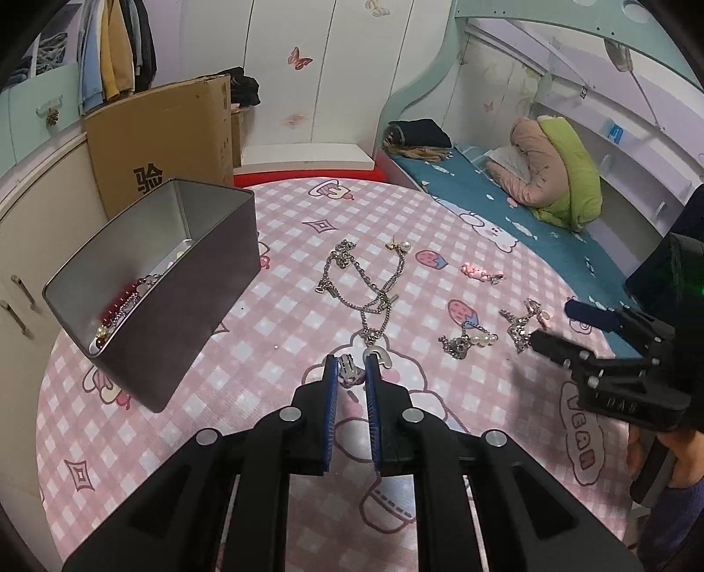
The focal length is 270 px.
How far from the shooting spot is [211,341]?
16.2cm

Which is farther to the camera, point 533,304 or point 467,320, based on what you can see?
point 533,304

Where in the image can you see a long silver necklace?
(370, 291)

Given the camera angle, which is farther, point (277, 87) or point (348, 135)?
point (348, 135)

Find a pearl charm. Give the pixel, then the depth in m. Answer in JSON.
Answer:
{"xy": [469, 341], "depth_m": 0.193}

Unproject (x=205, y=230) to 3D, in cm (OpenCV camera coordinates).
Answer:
(-12.9, -5.6, 20.7)

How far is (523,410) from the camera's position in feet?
0.517

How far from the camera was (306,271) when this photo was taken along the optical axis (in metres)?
0.217

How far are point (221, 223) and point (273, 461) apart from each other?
129 mm

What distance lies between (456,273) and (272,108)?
54.82 inches

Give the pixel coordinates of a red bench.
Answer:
(304, 176)

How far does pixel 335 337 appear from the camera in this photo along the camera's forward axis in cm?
18.1

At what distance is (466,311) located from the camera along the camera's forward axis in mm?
214

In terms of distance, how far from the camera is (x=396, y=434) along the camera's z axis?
0.072 m

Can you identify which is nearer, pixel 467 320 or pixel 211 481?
pixel 211 481

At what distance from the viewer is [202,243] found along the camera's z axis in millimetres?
129

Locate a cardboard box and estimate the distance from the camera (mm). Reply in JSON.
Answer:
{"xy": [163, 137], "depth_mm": 521}

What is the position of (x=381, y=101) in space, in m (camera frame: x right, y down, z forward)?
(0.155, -1.079, 1.238)

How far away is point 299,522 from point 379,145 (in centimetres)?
163.3

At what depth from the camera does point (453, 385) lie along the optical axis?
0.548ft

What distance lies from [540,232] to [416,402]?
1241 mm

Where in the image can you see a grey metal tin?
(150, 282)

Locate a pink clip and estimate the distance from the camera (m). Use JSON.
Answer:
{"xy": [478, 273], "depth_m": 0.247}
